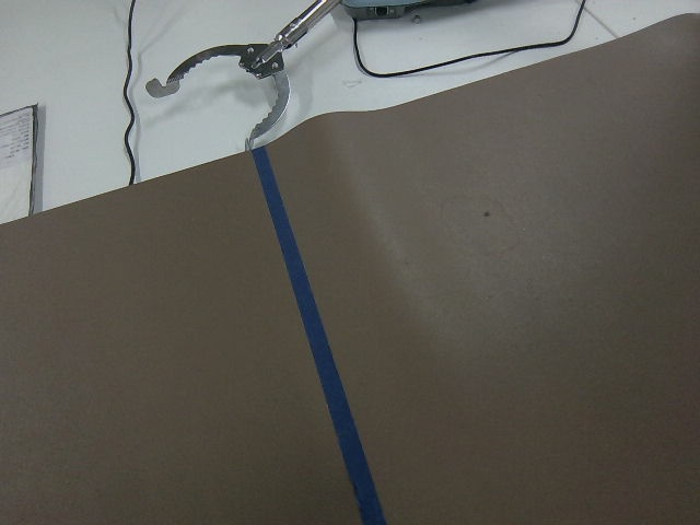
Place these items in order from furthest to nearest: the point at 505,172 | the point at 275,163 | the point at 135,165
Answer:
1. the point at 135,165
2. the point at 275,163
3. the point at 505,172

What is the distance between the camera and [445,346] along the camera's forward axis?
267 mm

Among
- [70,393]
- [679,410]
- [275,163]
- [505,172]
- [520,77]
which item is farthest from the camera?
[520,77]

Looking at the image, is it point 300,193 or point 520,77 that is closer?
point 300,193

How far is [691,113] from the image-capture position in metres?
0.34

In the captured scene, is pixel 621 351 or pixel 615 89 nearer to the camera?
pixel 621 351

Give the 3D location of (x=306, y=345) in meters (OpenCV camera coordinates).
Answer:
(-0.024, 0.043, 0.276)

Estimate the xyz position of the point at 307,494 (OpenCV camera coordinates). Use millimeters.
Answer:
(-20, 106, 234)

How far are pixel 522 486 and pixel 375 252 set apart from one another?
14.6 cm

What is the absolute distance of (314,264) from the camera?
0.999ft

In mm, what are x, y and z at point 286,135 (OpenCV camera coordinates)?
(-46, -94, 365)

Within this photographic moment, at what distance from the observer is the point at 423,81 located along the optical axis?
0.55m

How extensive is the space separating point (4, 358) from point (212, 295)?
0.12 m

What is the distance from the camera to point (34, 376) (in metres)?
0.28

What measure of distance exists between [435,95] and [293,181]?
127 millimetres

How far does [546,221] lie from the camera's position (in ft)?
1.00

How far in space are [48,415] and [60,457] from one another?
2.6 centimetres

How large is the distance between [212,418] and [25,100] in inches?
21.32

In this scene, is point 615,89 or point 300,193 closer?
point 300,193

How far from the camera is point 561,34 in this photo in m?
0.57

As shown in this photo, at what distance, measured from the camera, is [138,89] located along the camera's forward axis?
0.59 meters

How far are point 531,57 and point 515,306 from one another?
391 millimetres

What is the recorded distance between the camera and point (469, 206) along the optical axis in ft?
1.04
